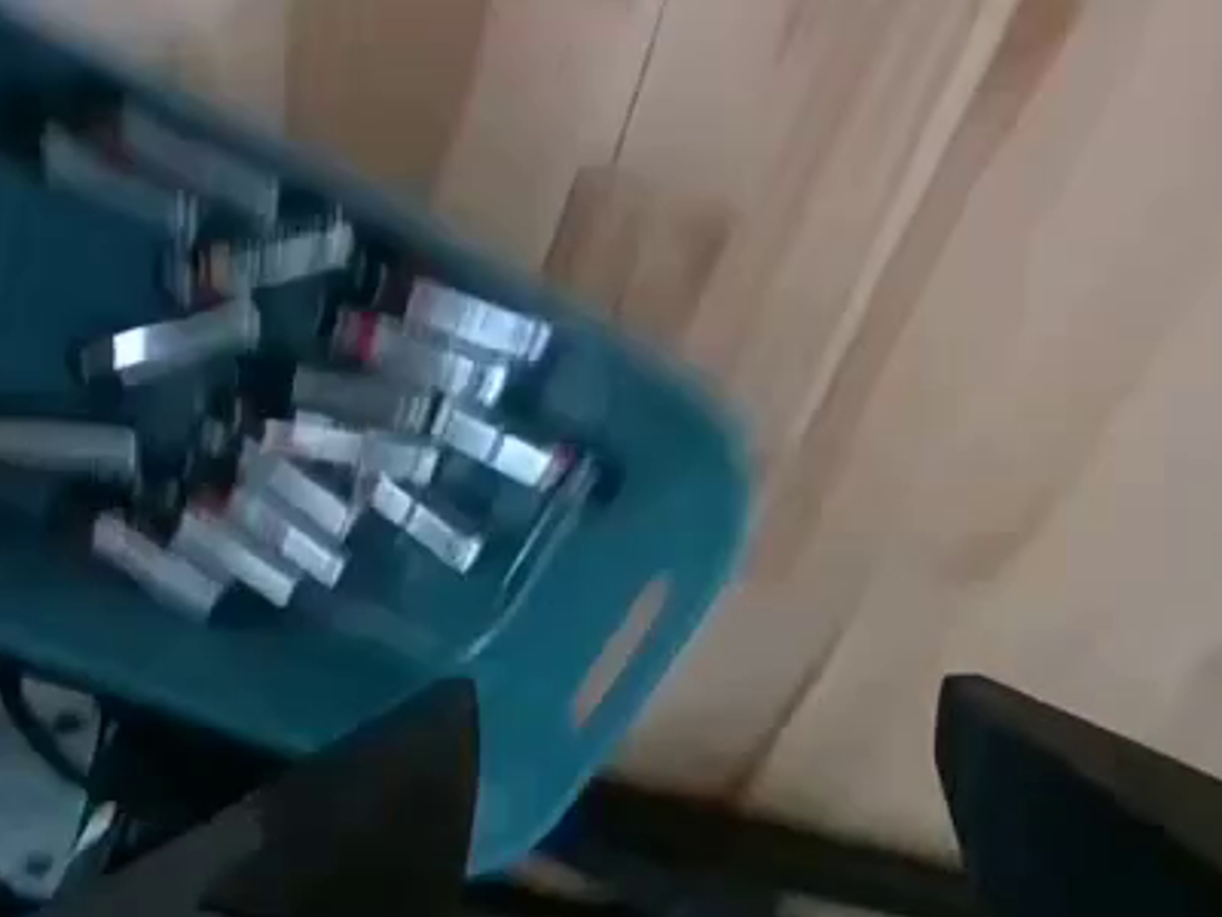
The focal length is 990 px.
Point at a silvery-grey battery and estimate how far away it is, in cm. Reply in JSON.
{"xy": [154, 349], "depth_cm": 25.0}
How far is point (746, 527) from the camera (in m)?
0.302
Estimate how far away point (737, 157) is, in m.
0.253
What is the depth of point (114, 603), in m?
0.262
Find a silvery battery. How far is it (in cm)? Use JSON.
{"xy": [398, 508], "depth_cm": 27.9}
